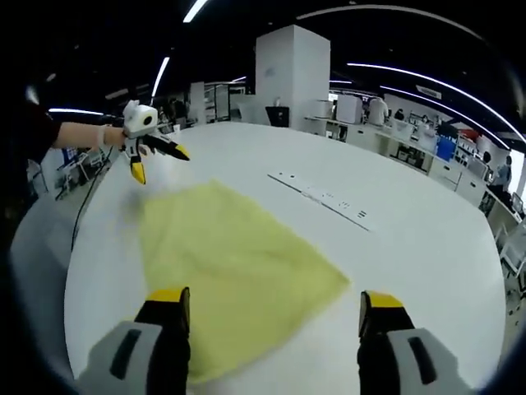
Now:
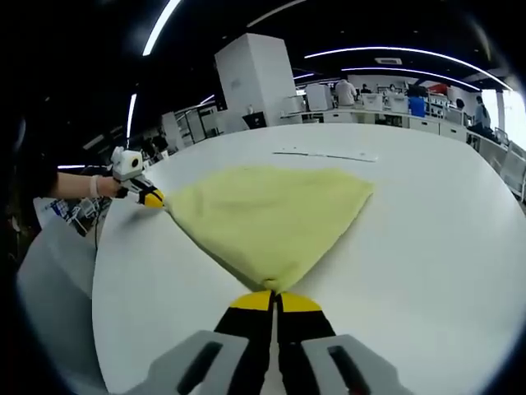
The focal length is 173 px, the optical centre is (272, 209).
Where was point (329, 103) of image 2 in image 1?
[357, 117]
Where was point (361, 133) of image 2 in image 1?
[374, 174]
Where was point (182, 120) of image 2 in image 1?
[211, 93]
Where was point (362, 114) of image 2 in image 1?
[386, 139]
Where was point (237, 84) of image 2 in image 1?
[272, 73]
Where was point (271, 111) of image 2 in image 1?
[297, 109]
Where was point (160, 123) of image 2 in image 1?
[188, 90]
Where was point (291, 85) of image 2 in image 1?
[325, 88]
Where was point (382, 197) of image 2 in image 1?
[348, 301]
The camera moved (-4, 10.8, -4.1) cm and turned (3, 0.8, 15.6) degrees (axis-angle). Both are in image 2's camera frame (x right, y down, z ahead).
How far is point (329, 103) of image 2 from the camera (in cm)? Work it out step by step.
In image 1: (357, 117)
Lens distortion: too large to triangulate
Depth by eye ≈ 205.0 cm
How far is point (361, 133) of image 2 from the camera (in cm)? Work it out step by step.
In image 1: (374, 174)
Lens distortion: too large to triangulate
Depth by eye ≈ 56.0 cm
